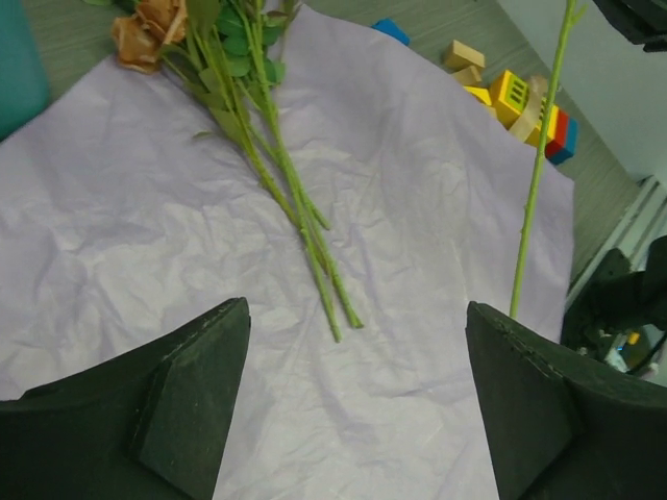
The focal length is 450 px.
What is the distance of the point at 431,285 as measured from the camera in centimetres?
46.4

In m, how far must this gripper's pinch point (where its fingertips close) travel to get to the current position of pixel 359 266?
0.29

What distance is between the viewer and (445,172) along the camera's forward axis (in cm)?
50.0

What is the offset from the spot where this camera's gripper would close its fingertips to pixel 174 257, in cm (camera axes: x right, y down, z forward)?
(-13.5, -1.2, 22.4)

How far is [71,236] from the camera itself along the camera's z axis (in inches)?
13.21

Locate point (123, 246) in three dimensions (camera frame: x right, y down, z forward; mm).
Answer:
(-160, -3, 354)

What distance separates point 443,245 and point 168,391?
0.42 meters

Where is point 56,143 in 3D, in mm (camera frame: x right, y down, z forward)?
(-211, -82, 356)

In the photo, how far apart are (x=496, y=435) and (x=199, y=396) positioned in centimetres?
7.5

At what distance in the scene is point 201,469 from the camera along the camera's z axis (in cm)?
10.9

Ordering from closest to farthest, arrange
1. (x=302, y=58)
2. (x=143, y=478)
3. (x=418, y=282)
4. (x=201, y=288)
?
(x=143, y=478) → (x=201, y=288) → (x=418, y=282) → (x=302, y=58)

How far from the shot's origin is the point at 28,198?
0.33m

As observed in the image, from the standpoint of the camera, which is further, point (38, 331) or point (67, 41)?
point (67, 41)

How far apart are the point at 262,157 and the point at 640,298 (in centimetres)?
43.3

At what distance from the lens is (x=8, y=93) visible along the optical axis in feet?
1.07

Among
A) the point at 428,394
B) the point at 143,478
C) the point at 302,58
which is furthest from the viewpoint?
the point at 302,58

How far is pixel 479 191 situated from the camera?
1.675 ft

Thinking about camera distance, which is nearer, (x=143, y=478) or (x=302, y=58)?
(x=143, y=478)

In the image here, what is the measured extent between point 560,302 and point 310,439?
1.081 feet

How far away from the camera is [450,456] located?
40.7 centimetres

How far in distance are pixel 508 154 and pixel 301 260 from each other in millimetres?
312

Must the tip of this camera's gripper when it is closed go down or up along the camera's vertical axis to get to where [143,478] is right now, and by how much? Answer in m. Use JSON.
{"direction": "down", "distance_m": 0.022}

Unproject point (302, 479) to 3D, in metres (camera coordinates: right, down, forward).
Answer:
(-0.024, 0.182, 0.355)

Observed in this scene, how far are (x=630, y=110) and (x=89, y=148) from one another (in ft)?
2.45

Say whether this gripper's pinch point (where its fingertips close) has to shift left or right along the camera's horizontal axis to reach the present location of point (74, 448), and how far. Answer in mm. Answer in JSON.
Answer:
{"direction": "left", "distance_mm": 42}

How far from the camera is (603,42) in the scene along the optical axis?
65.0 centimetres

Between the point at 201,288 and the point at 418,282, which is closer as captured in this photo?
the point at 201,288
